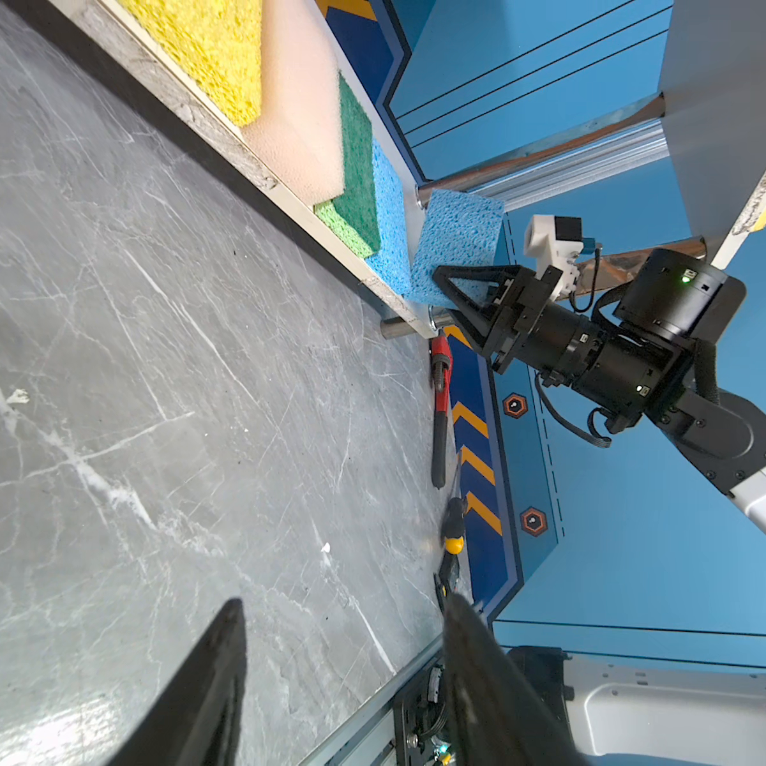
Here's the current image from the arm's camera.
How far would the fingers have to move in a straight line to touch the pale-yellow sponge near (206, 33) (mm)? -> ~220 millimetres.
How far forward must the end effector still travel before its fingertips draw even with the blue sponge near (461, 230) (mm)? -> ~377 millimetres.
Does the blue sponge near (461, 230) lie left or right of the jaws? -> Right.
